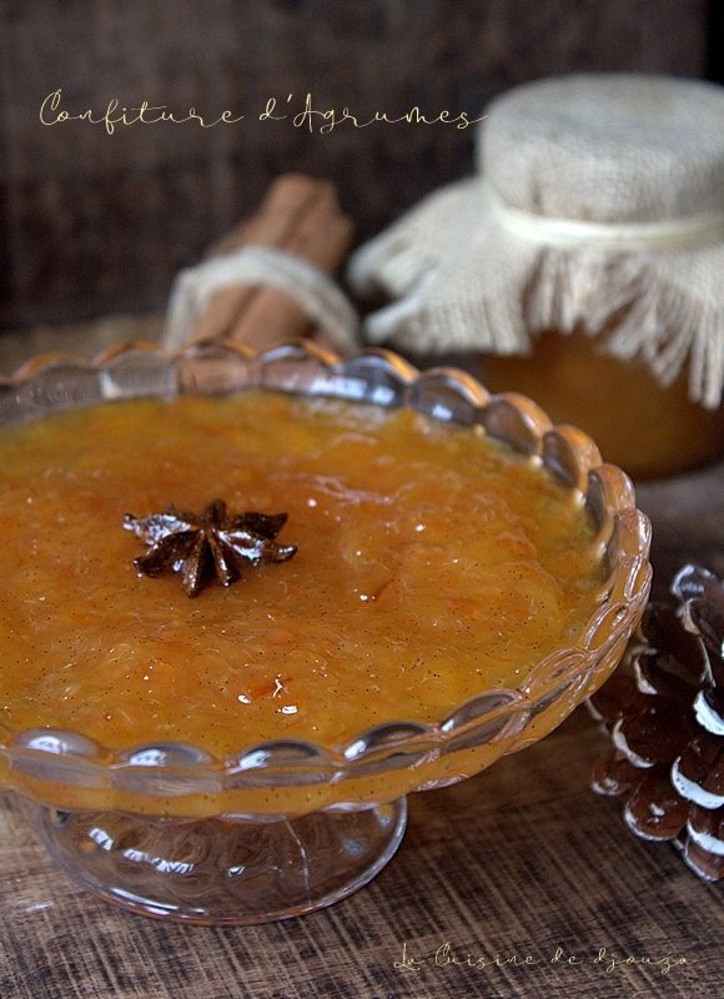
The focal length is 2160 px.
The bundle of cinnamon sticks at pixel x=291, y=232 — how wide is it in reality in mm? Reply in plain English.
Something like 35 millimeters.

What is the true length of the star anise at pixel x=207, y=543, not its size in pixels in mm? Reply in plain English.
28 millimeters end to end.

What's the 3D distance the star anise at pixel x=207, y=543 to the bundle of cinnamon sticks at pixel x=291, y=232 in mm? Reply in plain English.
176 millimeters

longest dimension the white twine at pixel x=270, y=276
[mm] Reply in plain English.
close to 41 millimeters

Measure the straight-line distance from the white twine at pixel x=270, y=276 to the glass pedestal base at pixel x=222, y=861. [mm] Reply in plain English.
It's about 174 millimeters.

